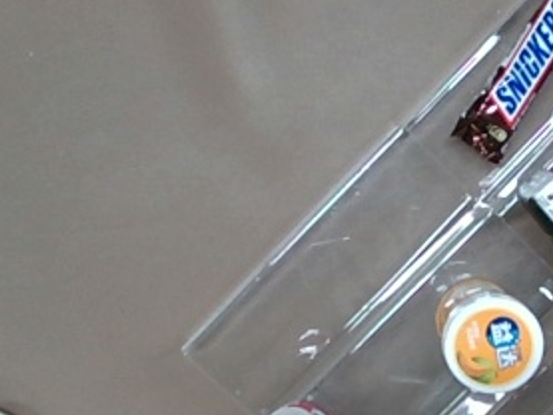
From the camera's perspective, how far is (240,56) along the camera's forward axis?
57.4 cm

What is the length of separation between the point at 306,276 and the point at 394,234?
6.9 cm

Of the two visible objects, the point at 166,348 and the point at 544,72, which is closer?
the point at 544,72

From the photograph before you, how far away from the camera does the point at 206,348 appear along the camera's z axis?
1.904ft

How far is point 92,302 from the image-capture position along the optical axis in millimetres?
592

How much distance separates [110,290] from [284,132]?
16.7cm

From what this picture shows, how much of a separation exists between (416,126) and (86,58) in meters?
0.23

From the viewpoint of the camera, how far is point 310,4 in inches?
22.27

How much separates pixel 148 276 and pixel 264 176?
0.359 ft

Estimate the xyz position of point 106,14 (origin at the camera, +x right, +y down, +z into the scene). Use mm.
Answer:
(-113, -131, 585)

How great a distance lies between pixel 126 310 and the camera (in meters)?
0.59

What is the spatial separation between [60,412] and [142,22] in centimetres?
28.3

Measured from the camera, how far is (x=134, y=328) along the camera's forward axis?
58.9 cm

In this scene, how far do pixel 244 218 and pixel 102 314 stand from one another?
4.83 inches

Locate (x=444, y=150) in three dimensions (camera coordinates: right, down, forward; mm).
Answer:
(117, -40, 550)

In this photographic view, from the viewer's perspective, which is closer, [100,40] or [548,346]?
[548,346]

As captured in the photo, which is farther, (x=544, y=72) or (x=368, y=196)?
(x=368, y=196)

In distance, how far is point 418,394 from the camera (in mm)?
560

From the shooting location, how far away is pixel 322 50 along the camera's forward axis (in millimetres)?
566

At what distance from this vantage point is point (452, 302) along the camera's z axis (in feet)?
1.34

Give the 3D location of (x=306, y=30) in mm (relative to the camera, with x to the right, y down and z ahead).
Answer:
(22, -123, 567)
